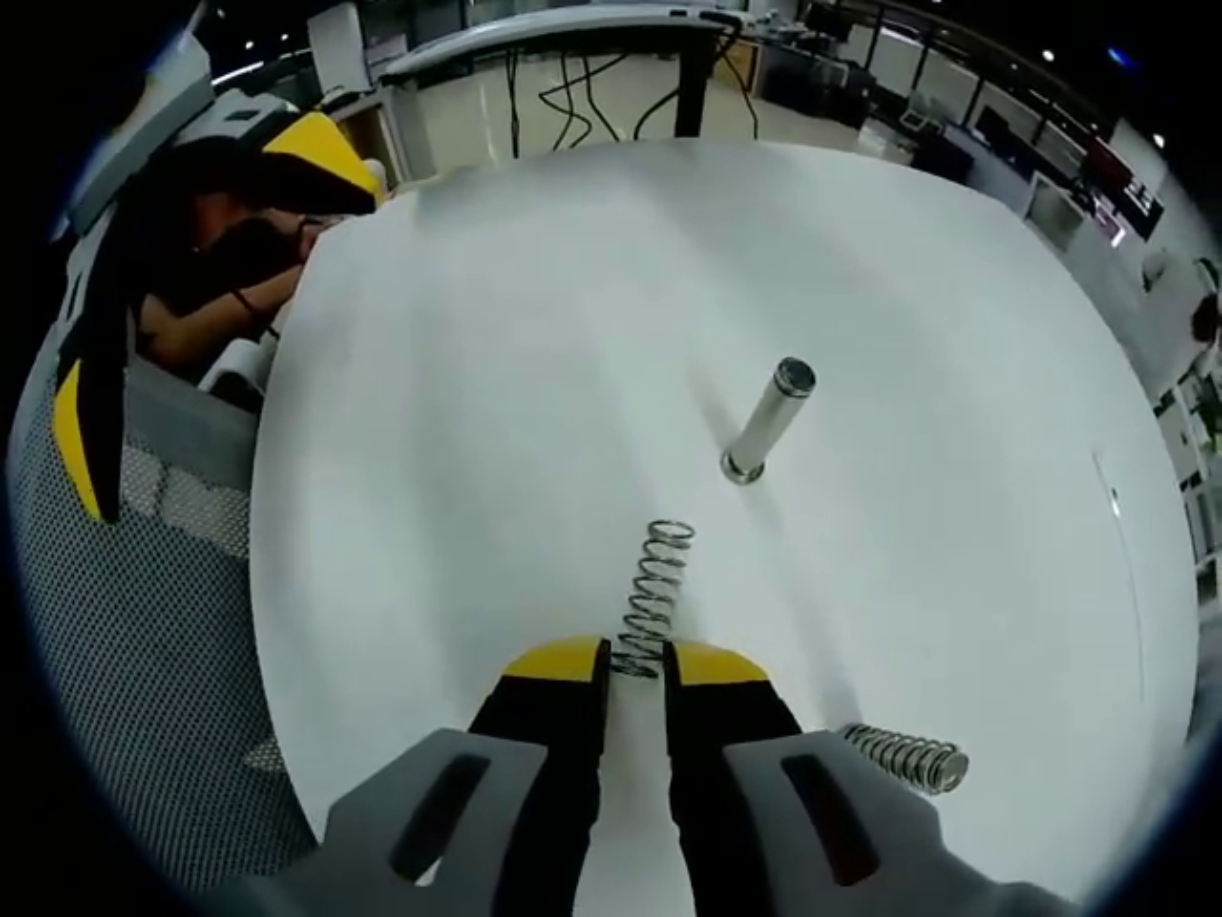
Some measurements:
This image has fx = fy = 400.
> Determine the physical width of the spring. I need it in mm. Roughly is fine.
approx. 16 millimeters
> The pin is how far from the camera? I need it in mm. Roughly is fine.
approx. 115 millimeters
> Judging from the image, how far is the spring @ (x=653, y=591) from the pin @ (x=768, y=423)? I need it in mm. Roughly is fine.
approx. 66 millimeters
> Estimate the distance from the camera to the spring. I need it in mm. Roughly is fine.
approx. 132 millimeters
